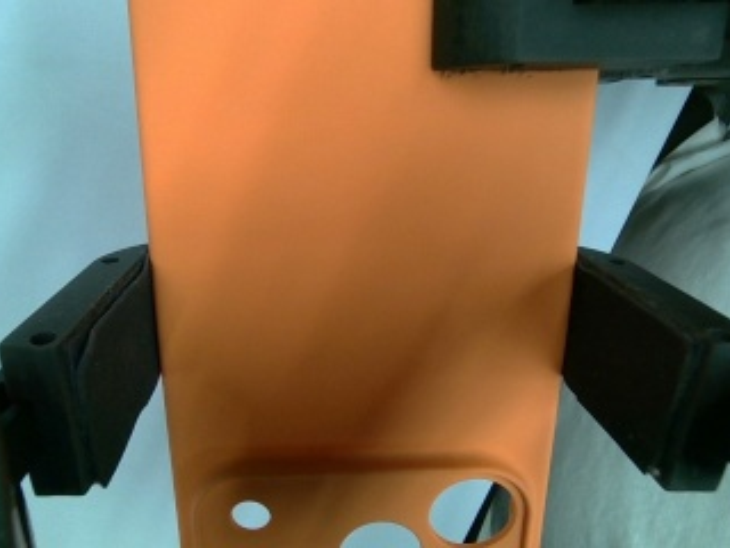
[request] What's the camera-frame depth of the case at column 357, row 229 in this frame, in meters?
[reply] 0.082 m or so.
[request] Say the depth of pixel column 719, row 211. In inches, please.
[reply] Estimated at 10.7 in.
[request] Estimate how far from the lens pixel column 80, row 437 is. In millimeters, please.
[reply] About 64 mm.
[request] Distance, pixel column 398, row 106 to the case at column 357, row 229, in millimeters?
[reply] The distance is about 20 mm.
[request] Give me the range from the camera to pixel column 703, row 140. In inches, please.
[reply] I'd estimate 12.9 in.
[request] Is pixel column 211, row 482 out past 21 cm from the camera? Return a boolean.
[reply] False
